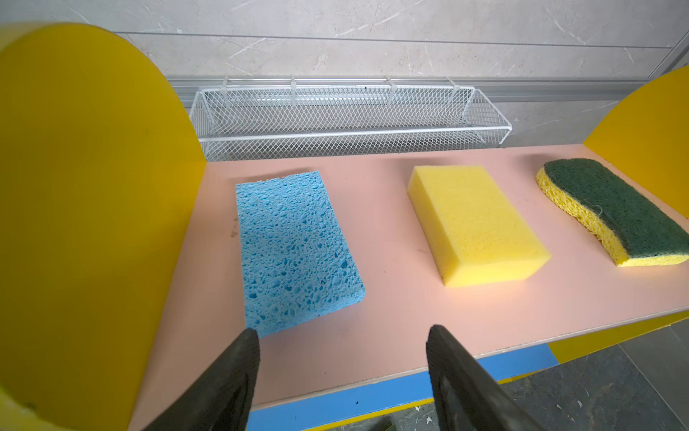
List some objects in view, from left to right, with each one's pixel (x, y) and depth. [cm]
1. blue sponge: [299, 267]; 16.3 cm
2. yellow sponge: [474, 235]; 17.3 cm

